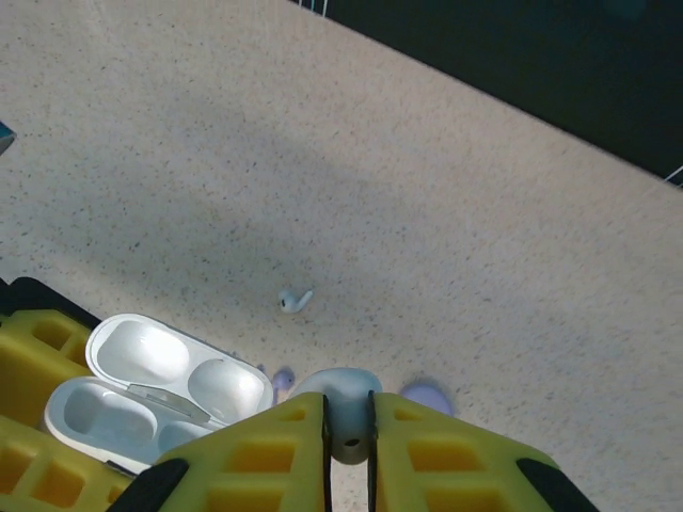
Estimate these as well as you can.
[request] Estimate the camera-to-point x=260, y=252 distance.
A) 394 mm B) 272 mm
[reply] A
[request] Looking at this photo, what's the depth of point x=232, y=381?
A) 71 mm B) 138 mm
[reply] B
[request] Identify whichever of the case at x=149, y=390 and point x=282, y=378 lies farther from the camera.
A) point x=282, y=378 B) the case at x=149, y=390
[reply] A
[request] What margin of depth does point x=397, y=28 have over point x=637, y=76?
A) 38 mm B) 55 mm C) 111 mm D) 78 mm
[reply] D
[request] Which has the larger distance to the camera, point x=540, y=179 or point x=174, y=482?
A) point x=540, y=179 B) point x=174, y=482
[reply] A
